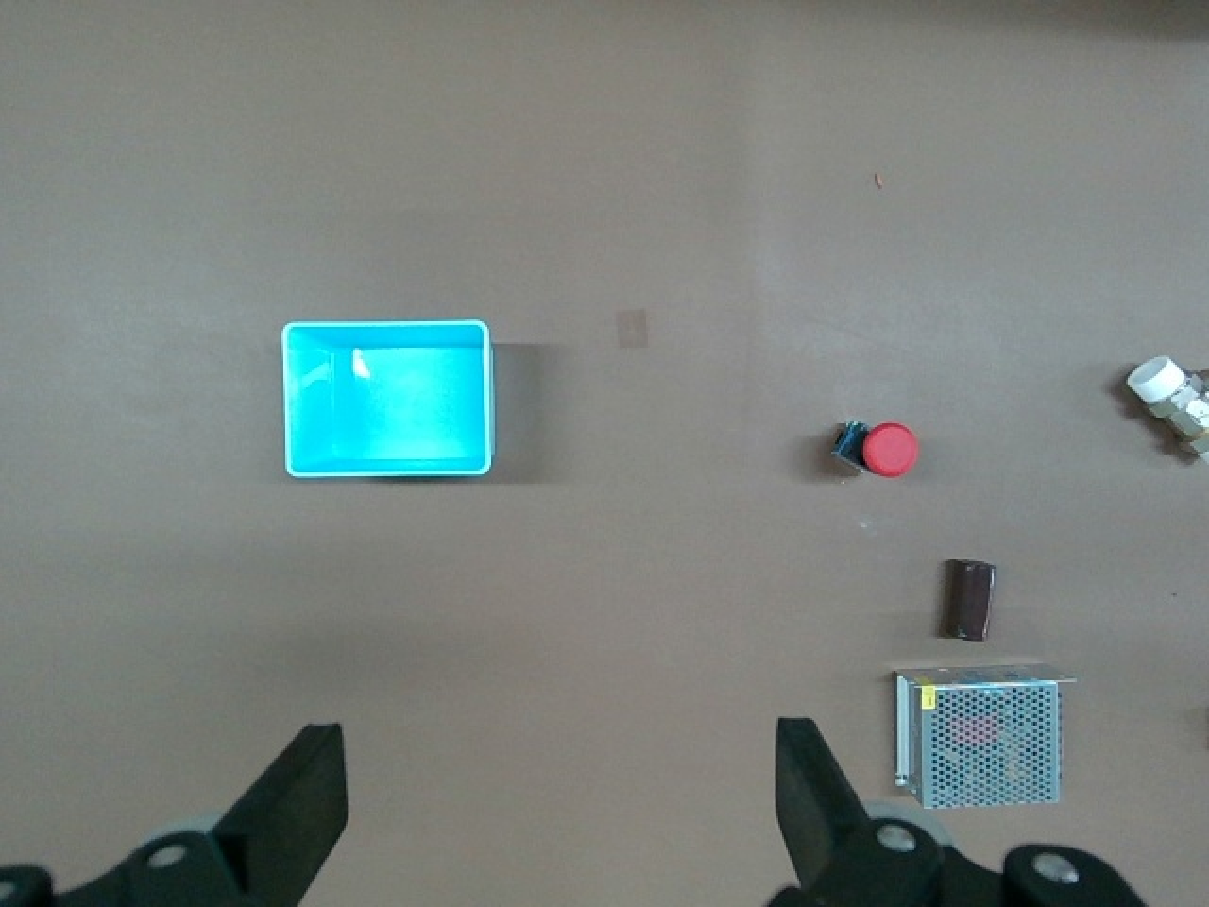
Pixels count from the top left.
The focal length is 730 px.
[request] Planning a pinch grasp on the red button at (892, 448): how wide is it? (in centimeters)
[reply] 3.9
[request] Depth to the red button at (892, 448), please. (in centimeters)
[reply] 52.0
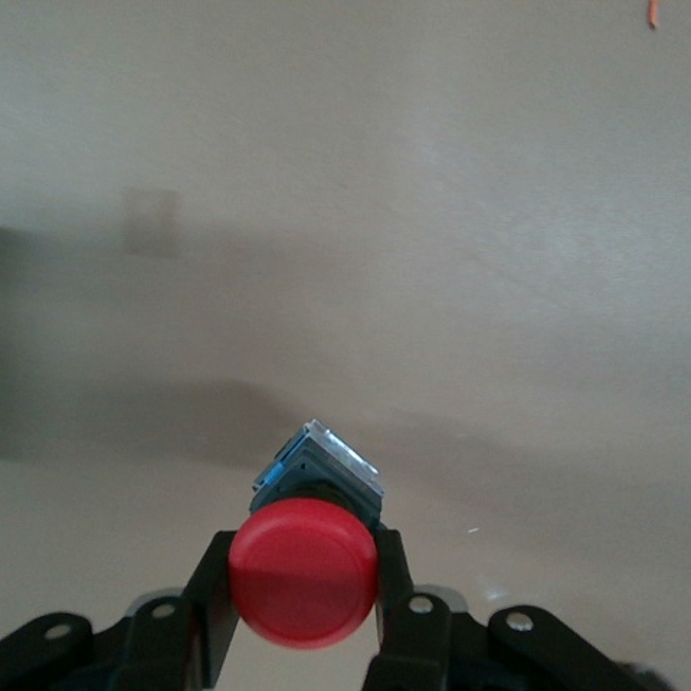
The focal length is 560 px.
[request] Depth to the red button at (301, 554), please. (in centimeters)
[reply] 13.6
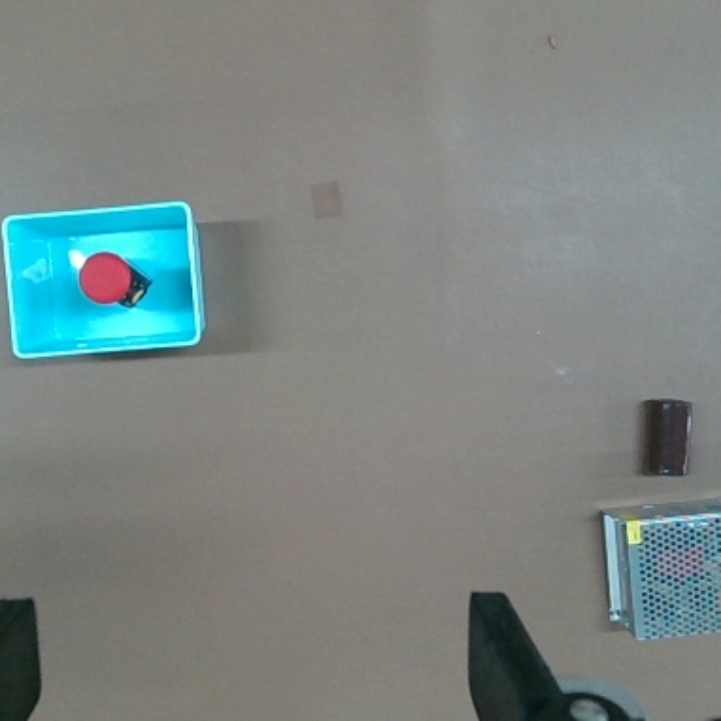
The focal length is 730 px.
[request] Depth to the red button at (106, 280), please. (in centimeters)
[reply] 54.5
